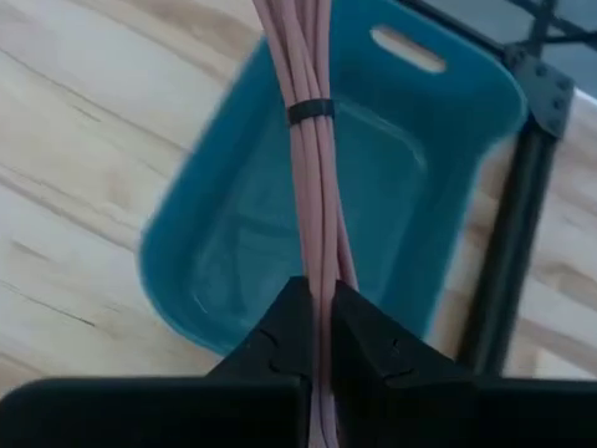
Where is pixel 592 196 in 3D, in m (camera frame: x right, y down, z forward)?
(0.231, -0.022, 0.327)

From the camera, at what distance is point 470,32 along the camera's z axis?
32.9cm

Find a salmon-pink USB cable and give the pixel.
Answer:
[314,163]

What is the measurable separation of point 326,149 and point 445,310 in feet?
0.688

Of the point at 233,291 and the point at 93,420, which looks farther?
the point at 233,291

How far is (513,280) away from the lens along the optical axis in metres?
0.266

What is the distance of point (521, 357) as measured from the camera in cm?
27.3

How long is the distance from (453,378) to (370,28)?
23.6 cm

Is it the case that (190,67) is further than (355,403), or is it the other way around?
(190,67)

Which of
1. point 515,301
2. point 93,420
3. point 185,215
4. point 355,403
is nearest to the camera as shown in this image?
point 93,420

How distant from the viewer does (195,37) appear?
28.3cm

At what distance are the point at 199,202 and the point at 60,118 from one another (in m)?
0.108

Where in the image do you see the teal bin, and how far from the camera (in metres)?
[256,237], 0.251 metres

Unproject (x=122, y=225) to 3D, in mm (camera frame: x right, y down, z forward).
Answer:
(-104, 1, 235)

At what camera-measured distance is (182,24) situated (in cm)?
28.4

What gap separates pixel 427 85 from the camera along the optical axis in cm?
26.2

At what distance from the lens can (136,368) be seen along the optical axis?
0.704ft

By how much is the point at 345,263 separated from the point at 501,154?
0.876 ft

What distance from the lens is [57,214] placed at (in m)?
0.228
